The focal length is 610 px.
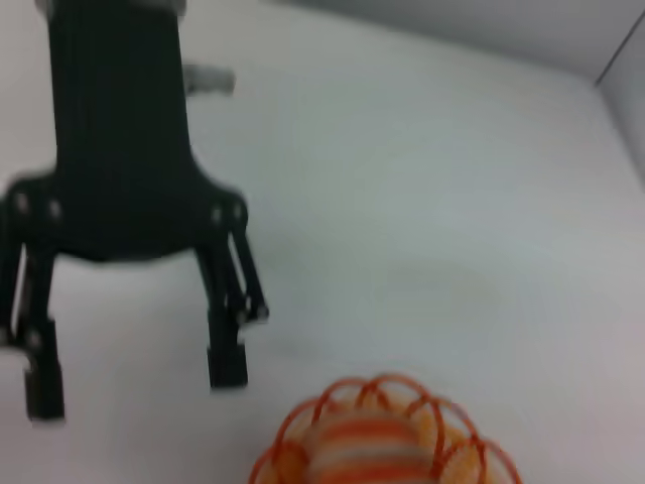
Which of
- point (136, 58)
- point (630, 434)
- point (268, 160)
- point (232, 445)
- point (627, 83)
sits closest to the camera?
point (136, 58)

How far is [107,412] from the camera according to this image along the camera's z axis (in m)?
0.31

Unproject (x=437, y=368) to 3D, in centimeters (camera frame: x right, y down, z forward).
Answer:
(6.6, 7.6, 37.0)

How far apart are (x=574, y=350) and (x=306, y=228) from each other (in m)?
0.20

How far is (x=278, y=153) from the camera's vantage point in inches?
18.16

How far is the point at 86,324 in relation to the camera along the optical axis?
13.18 inches

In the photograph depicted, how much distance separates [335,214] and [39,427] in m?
0.23

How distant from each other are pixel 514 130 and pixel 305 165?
21.5 centimetres

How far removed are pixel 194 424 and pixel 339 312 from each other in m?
0.11

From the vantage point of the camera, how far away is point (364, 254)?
416 mm

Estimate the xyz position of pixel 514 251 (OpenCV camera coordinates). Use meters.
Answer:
(0.137, 0.006, 0.455)

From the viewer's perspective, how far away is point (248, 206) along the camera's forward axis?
1.384 ft

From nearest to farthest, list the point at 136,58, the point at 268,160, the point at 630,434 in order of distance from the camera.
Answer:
the point at 136,58
the point at 630,434
the point at 268,160

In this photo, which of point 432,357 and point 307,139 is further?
point 307,139

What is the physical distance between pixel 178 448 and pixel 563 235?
13.02 inches

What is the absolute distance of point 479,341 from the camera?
0.39m

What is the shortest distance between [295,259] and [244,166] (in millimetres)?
89

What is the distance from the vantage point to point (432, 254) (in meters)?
0.43

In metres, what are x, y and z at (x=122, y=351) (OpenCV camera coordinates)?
(-0.111, 0.058, 0.329)

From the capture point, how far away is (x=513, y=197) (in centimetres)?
49.6

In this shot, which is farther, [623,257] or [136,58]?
[623,257]

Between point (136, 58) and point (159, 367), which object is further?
point (159, 367)

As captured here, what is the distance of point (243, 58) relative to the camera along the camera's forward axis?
0.53 meters
